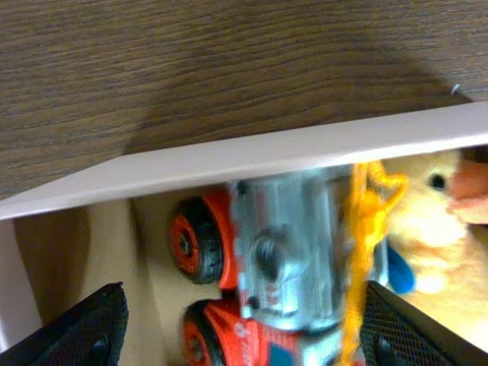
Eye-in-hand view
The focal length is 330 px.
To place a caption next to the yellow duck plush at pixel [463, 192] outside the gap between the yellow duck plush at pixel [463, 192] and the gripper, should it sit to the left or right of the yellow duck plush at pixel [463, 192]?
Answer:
right
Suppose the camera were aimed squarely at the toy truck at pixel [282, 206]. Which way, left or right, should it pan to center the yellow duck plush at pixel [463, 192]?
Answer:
right
